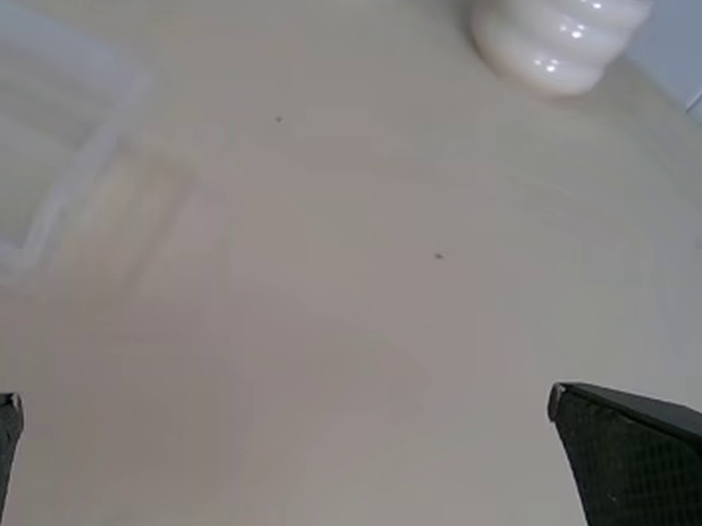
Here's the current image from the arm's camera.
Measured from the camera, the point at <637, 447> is 9 cm away.
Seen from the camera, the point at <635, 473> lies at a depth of 9 cm.
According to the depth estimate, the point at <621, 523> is 9 cm from the camera.
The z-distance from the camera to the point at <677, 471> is 8 cm.
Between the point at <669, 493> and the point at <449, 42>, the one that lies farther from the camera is the point at <449, 42>.
